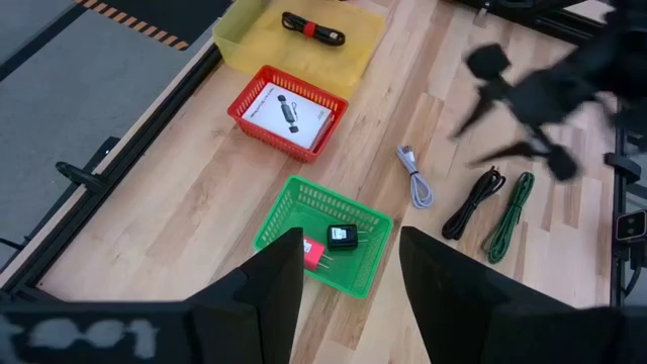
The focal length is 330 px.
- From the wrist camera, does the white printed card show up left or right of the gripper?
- Left
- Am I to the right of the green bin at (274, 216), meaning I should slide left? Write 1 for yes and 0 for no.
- 1
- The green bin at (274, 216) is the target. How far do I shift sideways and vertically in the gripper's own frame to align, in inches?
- 3.1 inches left; 5.2 inches down
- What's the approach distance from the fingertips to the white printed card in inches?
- 16.6 inches
